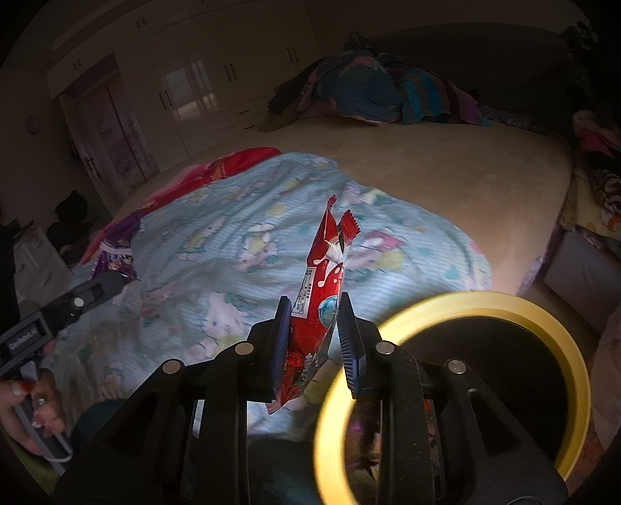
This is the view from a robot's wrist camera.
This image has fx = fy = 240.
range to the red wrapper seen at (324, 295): 11.1cm
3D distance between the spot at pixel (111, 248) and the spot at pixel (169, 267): 33.6cm
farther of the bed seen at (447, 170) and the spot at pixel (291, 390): the bed seen at (447, 170)
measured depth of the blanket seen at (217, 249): 43.7cm
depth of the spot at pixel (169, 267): 42.7cm
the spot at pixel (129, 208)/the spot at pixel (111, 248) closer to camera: the spot at pixel (111, 248)
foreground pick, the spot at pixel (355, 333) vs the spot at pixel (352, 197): the spot at pixel (355, 333)
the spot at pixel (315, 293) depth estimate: 11.2cm
